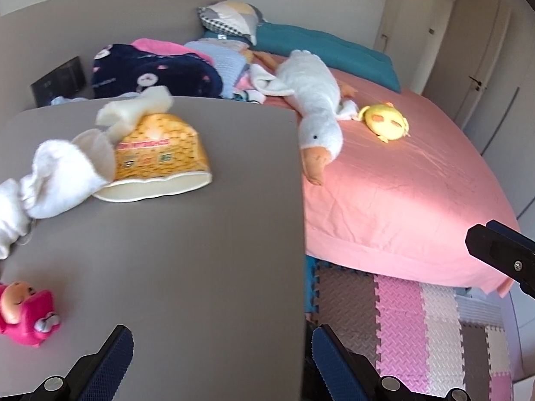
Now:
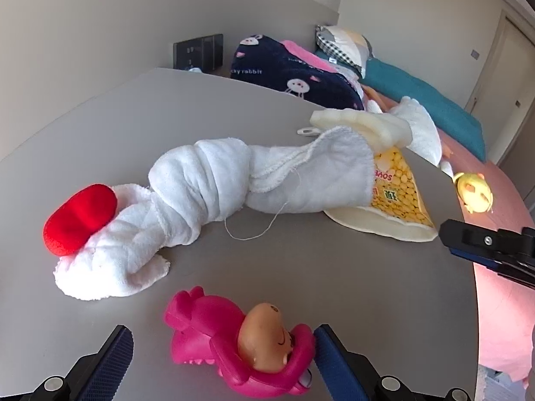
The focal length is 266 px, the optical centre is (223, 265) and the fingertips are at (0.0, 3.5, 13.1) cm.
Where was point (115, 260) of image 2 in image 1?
out of view
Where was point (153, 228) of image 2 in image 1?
out of view
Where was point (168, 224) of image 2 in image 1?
out of view
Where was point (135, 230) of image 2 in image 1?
out of view
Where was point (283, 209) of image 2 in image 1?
[56, 210]
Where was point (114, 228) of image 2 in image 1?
out of view
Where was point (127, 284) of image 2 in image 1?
out of view
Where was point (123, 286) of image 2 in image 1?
out of view
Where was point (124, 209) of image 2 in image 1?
out of view
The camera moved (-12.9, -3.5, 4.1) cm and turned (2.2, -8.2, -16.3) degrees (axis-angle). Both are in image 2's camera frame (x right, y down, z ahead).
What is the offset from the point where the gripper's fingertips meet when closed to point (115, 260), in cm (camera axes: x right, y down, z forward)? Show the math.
Match in image 1: out of view, so can't triangulate
Depth by eye ≈ 11.7 cm
Right of the camera ≈ -5.1 cm
Down from the camera ≈ -0.3 cm
Offset = (right, down, depth) - fingertips = (-5.1, -0.3, 11.7) - (0.0, 3.5, 13.1) = (-5.1, -3.8, -1.4) cm
Would the fingertips close on that exact spot? no
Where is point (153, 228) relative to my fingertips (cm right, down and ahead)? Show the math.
Match in image 1: out of view, so can't triangulate
Depth by eye ≈ 12.7 cm
Right of the camera ≈ -3.5 cm
Down from the camera ≈ -1.8 cm
Offset = (right, down, depth) - fingertips = (-3.5, -1.8, 12.7) - (0.0, 3.5, 13.1) = (-3.5, -5.3, -0.4) cm
Would the fingertips close on that exact spot? no
